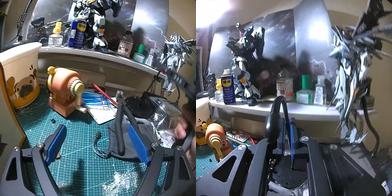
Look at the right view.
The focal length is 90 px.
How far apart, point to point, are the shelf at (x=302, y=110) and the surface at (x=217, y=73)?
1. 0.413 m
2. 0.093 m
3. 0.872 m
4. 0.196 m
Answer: 1.
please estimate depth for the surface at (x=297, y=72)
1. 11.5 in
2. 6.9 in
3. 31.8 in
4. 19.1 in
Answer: 1.
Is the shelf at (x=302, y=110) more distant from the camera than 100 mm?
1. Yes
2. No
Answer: 1.
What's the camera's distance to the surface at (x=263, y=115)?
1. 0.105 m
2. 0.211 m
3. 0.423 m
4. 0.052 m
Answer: 2.
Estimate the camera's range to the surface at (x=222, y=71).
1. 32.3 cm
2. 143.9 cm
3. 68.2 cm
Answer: 1.
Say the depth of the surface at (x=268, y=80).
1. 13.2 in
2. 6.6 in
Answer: 1.
